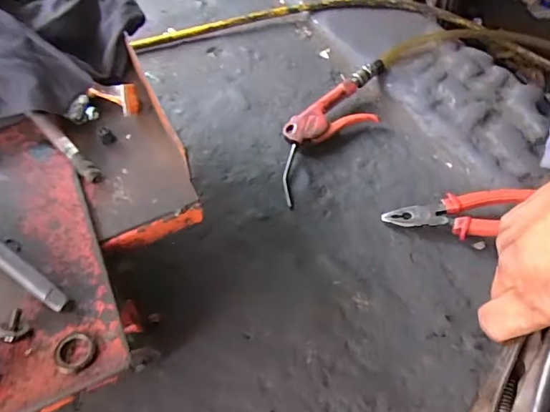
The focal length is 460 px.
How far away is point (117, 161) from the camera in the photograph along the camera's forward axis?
1.391 ft

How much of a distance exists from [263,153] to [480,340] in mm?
349

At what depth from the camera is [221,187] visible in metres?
0.61

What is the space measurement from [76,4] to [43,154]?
160 millimetres

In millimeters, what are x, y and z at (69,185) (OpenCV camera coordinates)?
(-180, -18, 404)

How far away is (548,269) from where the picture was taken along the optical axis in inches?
9.47

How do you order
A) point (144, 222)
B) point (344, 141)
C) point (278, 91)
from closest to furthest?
1. point (144, 222)
2. point (344, 141)
3. point (278, 91)

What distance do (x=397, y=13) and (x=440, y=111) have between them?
9.90 inches

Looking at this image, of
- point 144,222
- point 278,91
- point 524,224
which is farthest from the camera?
point 278,91

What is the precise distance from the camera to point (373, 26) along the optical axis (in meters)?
0.77

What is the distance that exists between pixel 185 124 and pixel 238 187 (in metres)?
0.15

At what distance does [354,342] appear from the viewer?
0.48m

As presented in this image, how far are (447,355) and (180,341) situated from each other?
0.27 meters

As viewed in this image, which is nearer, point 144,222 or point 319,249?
point 144,222

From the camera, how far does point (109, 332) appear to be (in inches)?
12.66

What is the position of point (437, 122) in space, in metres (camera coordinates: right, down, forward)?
(0.221, -0.113, 0.627)

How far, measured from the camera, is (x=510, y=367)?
0.26m

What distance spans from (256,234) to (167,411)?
0.723ft

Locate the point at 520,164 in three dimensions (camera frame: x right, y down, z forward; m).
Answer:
(0.296, -0.050, 0.558)

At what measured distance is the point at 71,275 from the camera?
352mm

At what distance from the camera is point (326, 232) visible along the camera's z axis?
55.9 cm

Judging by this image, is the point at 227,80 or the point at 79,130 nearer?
the point at 79,130
